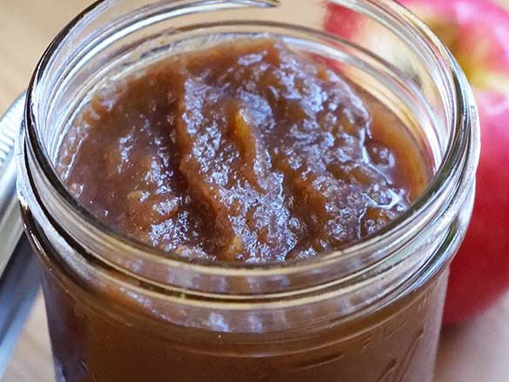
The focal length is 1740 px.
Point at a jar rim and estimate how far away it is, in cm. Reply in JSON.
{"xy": [322, 262], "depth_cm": 30.1}
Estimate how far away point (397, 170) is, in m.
0.346
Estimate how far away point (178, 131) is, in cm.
34.1
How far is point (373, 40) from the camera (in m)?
0.360
